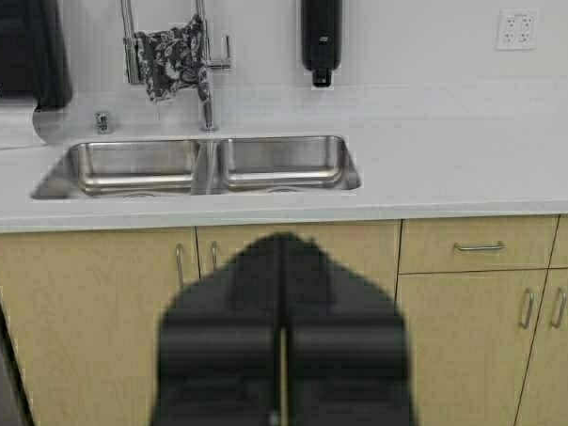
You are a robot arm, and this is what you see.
Pixel [521, 392] from the double steel sink at [209, 164], distance? Give it in m. Just the number. Not visible? Then just say 'can't see it'.
=> 0.95
How far is pixel [413, 157] from where the picture was taken? Give it in m. Just the number.
=> 1.49
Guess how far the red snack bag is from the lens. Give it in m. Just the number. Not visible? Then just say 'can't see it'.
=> can't see it
Give me the depth of the cloth. Give it in m. Just the number. Not visible? Then just say 'can't see it'.
=> 1.54
